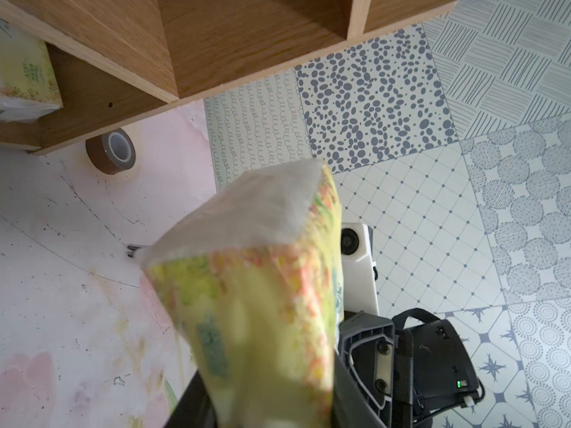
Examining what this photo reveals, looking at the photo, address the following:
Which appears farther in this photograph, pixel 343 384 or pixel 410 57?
pixel 410 57

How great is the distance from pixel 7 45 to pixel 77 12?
0.120 metres

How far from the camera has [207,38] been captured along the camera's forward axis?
20.9 cm

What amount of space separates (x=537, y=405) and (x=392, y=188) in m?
0.511

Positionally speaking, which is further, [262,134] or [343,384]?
[262,134]

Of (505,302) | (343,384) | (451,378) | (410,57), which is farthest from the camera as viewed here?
(410,57)

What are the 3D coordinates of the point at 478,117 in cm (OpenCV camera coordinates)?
(45.0, -21.3, 64.7)

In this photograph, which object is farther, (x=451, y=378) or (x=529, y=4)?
(x=529, y=4)

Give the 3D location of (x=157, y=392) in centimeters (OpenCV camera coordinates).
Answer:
(-17.8, 23.1, 35.8)

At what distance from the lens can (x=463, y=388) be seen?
24.2cm

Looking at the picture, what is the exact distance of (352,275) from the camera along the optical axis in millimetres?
235

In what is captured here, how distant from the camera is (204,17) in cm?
20.8

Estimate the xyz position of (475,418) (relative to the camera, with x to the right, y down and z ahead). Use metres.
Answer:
(0.412, 0.419, 0.613)

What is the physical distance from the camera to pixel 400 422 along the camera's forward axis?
0.189m

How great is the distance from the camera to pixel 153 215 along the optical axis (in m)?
0.419

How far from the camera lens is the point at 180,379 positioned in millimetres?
410

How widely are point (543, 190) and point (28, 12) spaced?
0.835m

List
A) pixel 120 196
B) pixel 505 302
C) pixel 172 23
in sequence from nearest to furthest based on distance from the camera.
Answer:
pixel 172 23 → pixel 120 196 → pixel 505 302

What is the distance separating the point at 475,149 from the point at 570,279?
1.019ft

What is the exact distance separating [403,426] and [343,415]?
163mm

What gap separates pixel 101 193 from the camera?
0.328 m

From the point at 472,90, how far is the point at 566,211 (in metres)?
0.312

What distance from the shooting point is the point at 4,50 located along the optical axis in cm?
18.4
